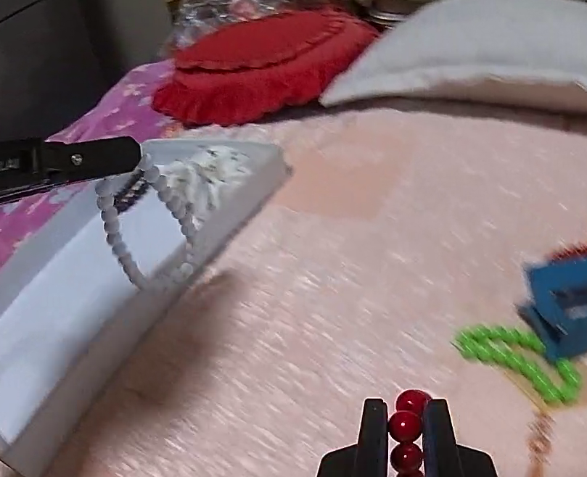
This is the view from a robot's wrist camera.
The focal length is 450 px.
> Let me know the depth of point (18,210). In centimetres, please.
58.0 centimetres.
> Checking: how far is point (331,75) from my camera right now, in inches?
20.5 inches.
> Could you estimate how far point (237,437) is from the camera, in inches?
8.8 inches.
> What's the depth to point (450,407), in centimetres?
20.5 centimetres.
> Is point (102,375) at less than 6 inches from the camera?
No.
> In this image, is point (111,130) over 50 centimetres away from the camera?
Yes.
